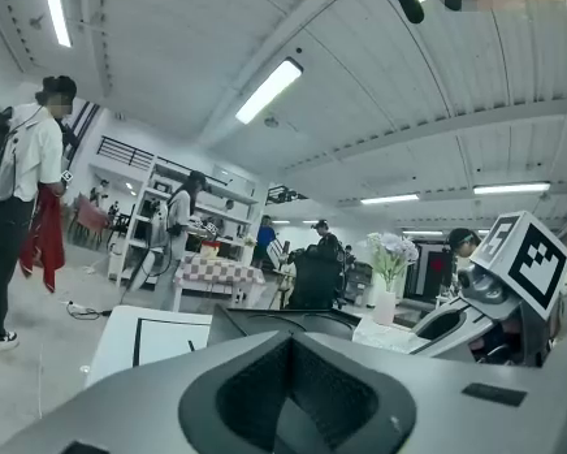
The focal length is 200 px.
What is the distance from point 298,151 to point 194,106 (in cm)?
196.5

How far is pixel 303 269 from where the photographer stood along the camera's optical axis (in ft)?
7.001

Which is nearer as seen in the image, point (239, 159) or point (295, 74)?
point (295, 74)

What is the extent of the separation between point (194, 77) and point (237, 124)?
3.460 feet

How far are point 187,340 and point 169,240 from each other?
1.615m

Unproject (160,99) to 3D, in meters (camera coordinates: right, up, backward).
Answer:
(-2.018, 2.063, -2.612)

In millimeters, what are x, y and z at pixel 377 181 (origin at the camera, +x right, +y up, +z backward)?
(2009, 985, -3882)

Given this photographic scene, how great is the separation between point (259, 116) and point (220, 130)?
96.2 centimetres

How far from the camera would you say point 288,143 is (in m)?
3.400

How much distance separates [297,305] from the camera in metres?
2.069

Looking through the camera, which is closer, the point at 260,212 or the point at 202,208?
the point at 202,208

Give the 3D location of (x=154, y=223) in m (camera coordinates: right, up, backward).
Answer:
(-1.155, 0.036, -1.599)

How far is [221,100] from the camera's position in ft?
7.517

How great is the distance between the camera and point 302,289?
2089 millimetres

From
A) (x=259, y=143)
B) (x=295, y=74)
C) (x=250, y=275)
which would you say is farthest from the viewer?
(x=259, y=143)

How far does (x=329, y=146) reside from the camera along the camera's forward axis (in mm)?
3172

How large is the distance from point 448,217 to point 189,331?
6.236 m

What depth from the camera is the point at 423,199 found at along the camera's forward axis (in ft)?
12.212

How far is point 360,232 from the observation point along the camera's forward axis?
16.678ft

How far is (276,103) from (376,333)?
2913 millimetres

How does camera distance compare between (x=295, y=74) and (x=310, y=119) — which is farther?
(x=310, y=119)

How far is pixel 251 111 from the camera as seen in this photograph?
7.063ft

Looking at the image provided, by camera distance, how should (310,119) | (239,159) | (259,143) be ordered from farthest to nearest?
1. (239,159)
2. (259,143)
3. (310,119)
